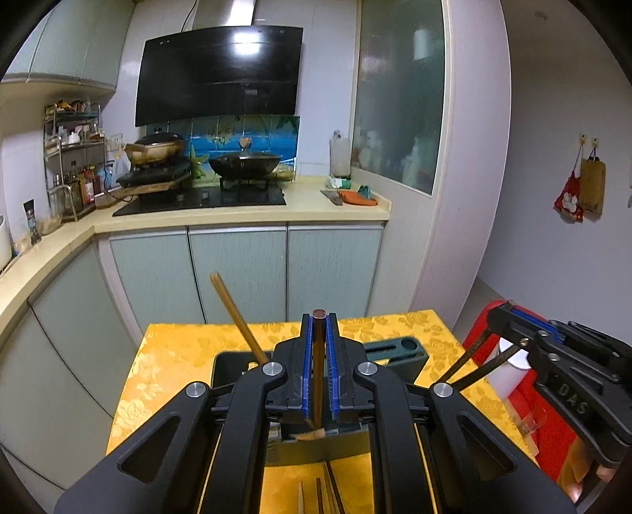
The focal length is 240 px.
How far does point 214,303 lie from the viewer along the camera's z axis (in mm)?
930

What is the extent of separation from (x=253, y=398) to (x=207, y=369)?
1.200 feet

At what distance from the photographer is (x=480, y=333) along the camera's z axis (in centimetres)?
62.7

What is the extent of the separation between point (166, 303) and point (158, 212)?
38.3 centimetres

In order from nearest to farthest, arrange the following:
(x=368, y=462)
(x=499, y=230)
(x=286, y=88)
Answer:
(x=368, y=462)
(x=286, y=88)
(x=499, y=230)

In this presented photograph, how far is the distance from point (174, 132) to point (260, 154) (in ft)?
1.99

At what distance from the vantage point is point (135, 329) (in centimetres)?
90.5

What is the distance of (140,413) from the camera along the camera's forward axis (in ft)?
0.81

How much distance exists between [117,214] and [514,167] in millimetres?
2542

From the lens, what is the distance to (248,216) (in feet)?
2.62

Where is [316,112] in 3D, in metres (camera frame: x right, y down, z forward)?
(0.005, -0.818, 1.149)

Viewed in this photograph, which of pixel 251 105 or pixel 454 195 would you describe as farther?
pixel 251 105

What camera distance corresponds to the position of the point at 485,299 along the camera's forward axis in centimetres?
168.6

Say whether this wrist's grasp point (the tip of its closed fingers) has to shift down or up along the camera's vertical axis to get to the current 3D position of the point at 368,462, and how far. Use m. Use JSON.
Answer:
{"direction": "down", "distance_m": 0.231}

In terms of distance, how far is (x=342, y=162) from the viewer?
120.6 cm

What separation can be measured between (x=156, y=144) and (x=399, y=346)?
105.3 cm

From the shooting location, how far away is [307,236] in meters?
0.88

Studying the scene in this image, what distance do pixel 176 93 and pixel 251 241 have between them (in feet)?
2.84

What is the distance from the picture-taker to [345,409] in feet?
0.21

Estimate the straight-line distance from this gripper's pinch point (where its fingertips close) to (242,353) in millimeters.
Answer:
120

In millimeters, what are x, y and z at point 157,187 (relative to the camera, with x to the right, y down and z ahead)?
(-602, -288, 756)

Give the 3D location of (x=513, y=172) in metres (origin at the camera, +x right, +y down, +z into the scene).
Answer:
(1.592, -0.726, 1.366)

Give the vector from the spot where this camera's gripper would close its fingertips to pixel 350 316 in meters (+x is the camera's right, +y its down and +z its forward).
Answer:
(0.166, 0.223, 1.004)

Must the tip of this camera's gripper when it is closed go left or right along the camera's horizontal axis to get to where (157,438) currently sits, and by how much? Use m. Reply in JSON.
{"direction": "left", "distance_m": 0.043}

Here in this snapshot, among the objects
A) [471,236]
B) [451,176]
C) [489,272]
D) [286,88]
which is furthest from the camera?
[489,272]

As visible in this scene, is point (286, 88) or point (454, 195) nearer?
point (454, 195)
